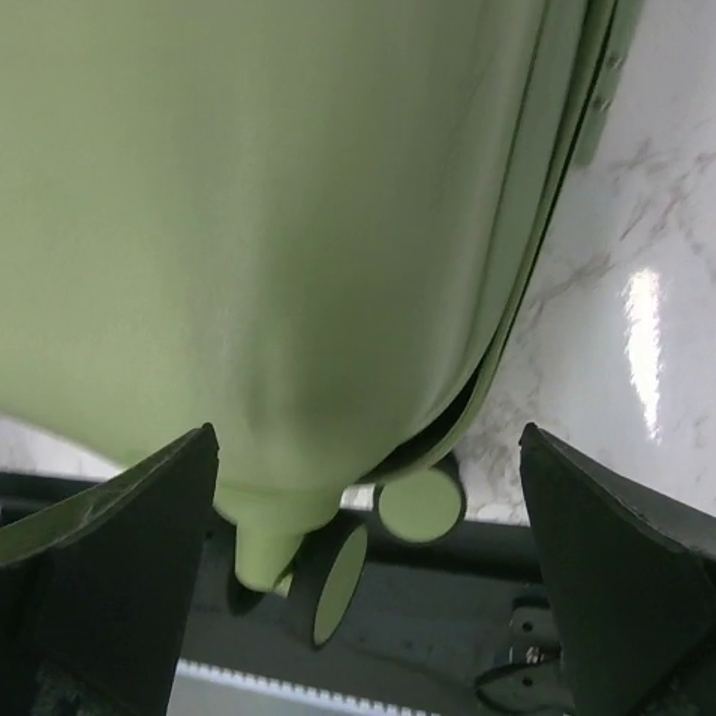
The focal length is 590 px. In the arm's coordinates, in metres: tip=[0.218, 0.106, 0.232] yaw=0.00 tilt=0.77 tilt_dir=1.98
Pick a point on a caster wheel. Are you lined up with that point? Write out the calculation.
Caster wheel: at (328, 562)
Going straight down, the gripper lands at: (500, 333)
Offset right in the image ~ -0.035 m
Offset up in the image ~ -0.066 m
Image right, in the arm's axes = (cos(yaw), sin(yaw)) = (cos(0.00), sin(0.00)) = (1.000, 0.000)
Image up, in the arm's axes = (-sin(yaw), cos(yaw)) = (0.000, 1.000)
Move = offset right * image right + offset up * image up = -0.035 * (1.000, 0.000) + (-0.066) * (0.000, 1.000) = (-0.035, -0.066) m
Goal = tip + move = (0.218, 0.106) + (-0.035, -0.066) = (0.183, 0.040) m
Length of the move = sqrt((-0.035)**2 + (-0.066)**2) = 0.075 m
Lined up (within 0.02 m)? 0.075 >= 0.02, so no
